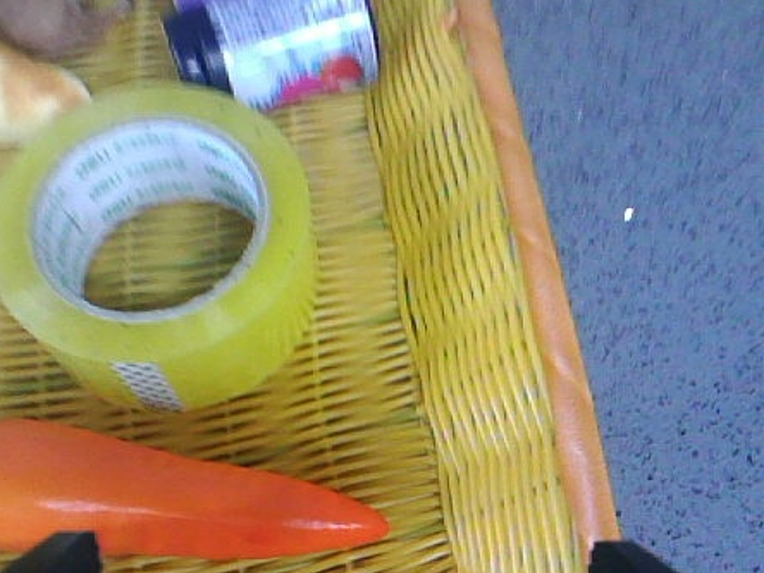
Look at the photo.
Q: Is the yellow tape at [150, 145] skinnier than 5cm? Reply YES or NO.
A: NO
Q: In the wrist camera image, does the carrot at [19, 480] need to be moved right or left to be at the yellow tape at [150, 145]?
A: Right
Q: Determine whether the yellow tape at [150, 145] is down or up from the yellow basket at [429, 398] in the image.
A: Up
